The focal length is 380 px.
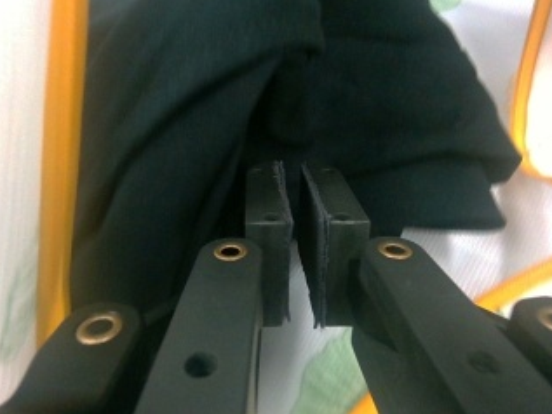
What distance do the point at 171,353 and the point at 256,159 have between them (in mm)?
76

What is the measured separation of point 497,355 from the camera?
0.050 metres

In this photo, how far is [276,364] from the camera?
0.372 ft

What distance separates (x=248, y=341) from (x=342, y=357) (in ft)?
0.251

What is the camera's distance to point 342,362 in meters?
0.120

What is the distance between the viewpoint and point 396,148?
0.130 meters

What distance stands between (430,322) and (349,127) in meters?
0.083

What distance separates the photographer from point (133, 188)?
3.79 inches

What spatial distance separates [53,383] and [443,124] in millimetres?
133

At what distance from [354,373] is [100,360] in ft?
0.287

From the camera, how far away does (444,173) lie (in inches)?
5.28

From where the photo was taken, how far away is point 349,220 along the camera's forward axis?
0.260ft

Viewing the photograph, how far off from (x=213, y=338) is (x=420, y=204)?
9.9cm

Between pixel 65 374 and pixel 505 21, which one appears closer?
pixel 65 374

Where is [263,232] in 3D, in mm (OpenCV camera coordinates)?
(-3, 5, 81)

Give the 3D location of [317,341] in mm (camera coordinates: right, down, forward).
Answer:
(13, 43, 119)

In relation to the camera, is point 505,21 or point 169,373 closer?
point 169,373

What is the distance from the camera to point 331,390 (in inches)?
4.63

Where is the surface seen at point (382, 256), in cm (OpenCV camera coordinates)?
(2.0, 0.9, 7.2)

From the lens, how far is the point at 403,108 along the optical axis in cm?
12.9
